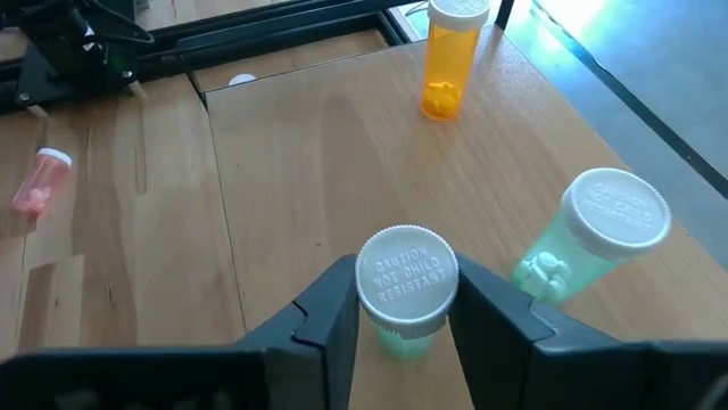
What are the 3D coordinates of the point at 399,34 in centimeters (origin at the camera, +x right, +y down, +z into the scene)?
(3.5, -21.6, 46.4)

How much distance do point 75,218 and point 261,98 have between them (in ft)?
0.862

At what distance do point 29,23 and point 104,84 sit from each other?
0.255 feet

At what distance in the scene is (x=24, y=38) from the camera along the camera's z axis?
467mm

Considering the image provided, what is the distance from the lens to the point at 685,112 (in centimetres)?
153.9

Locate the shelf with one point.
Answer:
(319, 148)

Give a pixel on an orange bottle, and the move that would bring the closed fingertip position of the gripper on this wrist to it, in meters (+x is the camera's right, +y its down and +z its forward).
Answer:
[448, 57], offset (0.025, -0.088, 0.063)

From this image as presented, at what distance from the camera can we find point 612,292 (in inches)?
5.98

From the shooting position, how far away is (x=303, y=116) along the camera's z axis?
20.5 cm

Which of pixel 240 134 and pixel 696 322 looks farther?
pixel 240 134

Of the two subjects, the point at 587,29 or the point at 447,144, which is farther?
the point at 587,29

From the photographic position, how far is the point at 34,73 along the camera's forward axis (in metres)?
0.414

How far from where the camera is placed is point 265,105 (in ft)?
0.691

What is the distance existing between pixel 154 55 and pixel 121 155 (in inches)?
5.62

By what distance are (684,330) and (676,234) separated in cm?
4.5

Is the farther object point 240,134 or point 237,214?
point 240,134

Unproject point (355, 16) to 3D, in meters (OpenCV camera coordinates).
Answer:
(-0.022, -0.249, 0.484)

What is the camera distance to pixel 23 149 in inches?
15.32

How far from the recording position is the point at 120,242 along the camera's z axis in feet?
1.086
